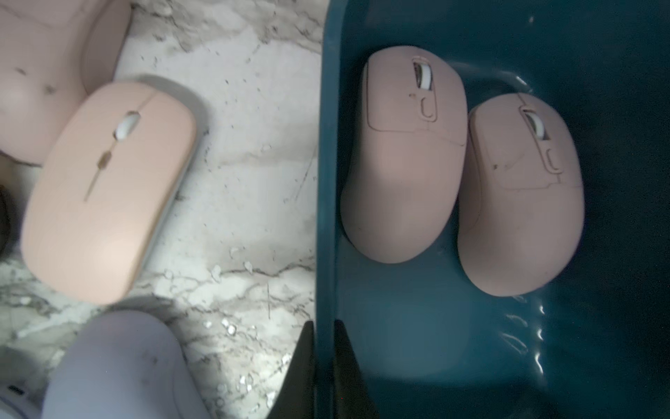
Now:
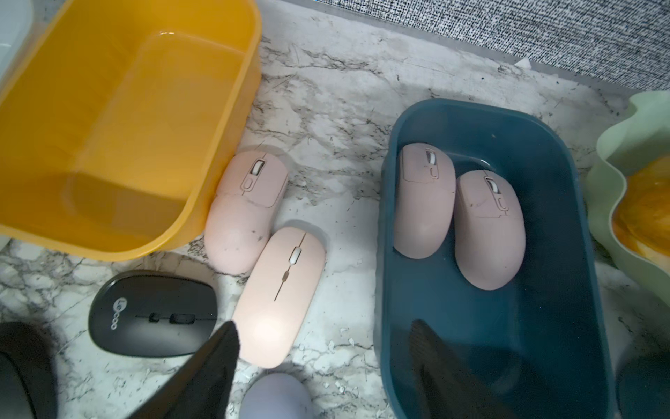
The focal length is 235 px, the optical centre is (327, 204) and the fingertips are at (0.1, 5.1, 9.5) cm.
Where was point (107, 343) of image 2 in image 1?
out of view
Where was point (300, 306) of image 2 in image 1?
[140, 210]
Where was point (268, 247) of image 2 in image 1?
[81, 111]
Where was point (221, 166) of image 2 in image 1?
out of view
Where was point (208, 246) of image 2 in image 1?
out of view
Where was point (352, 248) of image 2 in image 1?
[254, 126]
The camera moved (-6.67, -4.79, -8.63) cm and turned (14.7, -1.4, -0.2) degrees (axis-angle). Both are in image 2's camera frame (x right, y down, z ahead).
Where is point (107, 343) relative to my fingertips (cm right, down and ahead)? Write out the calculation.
Same point in image 1: out of view, so can't triangulate
Estimated depth: about 17.4 cm
Right of the camera: about -16.3 cm
Down from the camera: about 9.6 cm
From the fingertips = (right, down, depth) - fingertips = (-16.3, 9.6, 17.4) - (0.1, 5.1, 9.5) = (-16.4, 4.5, 7.9) cm
If I closed now, would that point be between the fingertips? no
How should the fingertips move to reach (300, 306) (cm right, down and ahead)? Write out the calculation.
Same point in image 1: (140, 210)
Lens distortion: small
Without the rotation = (140, 210) rotated by (-14.7, 1.4, 0.2) degrees = (142, 271)
Disparity in x = 142 - 300 = -158 px
Pixels from centre = 142 - 327 = -185 px
Depth = (focal length * move right - pixels from centre * move ahead) / disparity = (235 * (-6.67) - (-185) * (-8.63)) / (-158) = (-1567.45 - 1596.55) / (-158) = -3164 / (-158) = 20.0 cm
Right of the camera: about -2.3 cm
Down from the camera: about 8.1 cm
From the fingertips = (right, down, depth) - fingertips = (-2.3, 8.1, 20.0) - (0.1, 5.1, 9.5) = (-2.4, 3.0, 10.5) cm
If I closed now, would that point be between the fingertips? no
